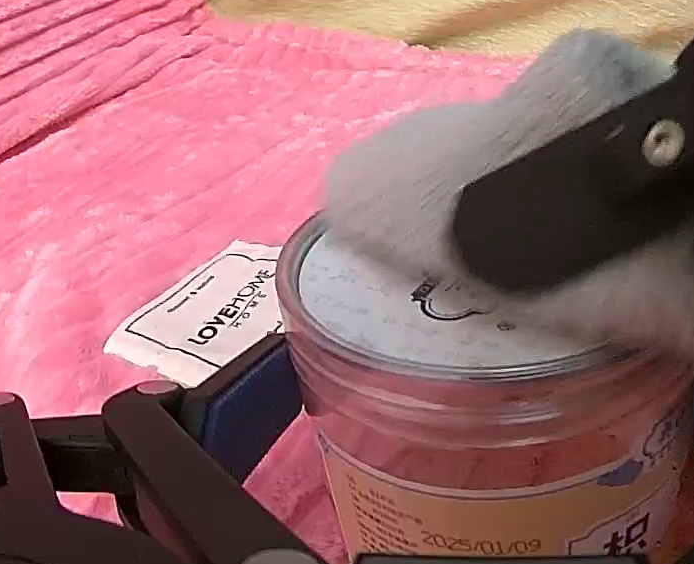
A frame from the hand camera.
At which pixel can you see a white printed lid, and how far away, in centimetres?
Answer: (392, 309), 11.5 centimeters
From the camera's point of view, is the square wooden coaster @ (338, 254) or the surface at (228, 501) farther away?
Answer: No square wooden coaster in this image.
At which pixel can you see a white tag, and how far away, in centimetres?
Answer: (202, 314), 27.8 centimeters
